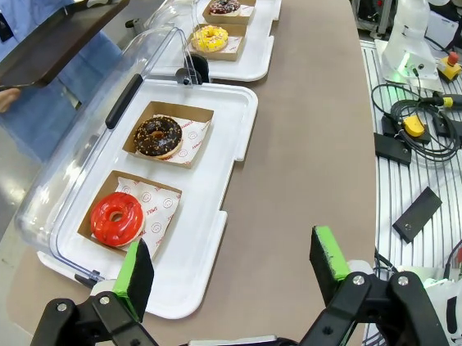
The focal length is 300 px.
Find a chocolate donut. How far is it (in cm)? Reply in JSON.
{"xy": [157, 139], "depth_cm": 54.5}
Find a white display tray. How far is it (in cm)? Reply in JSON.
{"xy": [184, 258], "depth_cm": 43.3}
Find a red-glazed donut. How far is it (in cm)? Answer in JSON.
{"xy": [114, 233], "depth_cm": 43.8}
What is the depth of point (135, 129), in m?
0.58
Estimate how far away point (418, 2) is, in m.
0.61
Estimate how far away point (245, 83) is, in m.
0.65
